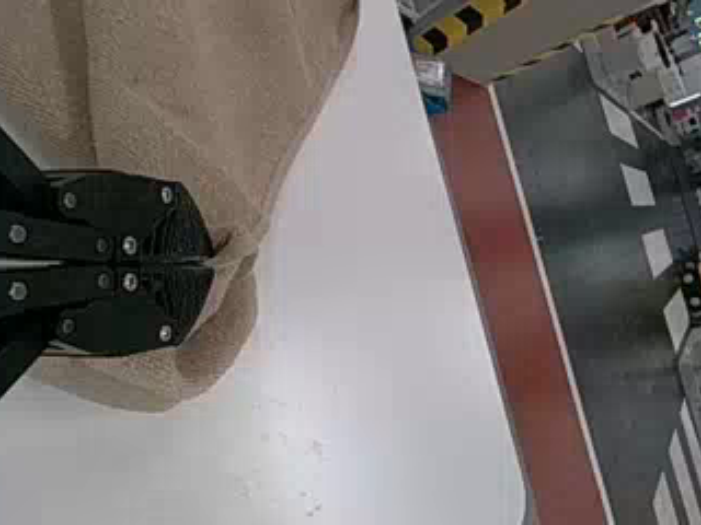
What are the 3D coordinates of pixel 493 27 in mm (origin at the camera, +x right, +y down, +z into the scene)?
(680, -1115, 2203)

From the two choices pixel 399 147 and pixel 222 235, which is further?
pixel 399 147

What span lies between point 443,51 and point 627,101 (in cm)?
629.5

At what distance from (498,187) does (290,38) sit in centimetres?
253.3

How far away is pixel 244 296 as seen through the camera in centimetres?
29.3

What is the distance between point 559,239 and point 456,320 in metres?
3.172

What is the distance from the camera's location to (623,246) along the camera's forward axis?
15.812 ft

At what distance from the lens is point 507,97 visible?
3.196 meters

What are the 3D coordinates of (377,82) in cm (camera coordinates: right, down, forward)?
(2.8, -17.9, 46.9)

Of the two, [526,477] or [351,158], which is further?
[526,477]

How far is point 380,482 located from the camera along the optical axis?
13.52 inches

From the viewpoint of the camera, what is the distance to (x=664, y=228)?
289.11 inches

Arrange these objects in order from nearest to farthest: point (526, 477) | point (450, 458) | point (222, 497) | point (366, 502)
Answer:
1. point (222, 497)
2. point (366, 502)
3. point (450, 458)
4. point (526, 477)

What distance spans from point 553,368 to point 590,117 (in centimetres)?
367.1

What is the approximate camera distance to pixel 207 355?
26.5 cm

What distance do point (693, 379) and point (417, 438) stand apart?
21.677 feet

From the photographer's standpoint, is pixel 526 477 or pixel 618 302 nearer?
pixel 526 477

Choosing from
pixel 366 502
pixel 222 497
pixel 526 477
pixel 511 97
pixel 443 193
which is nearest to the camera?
pixel 222 497

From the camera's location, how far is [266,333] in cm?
30.5

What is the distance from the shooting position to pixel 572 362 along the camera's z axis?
9.641 ft

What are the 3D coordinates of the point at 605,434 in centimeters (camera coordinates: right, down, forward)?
(170.6, 115.1, 308.3)

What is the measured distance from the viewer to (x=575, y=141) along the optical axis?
4328mm

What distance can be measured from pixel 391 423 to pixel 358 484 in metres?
0.055
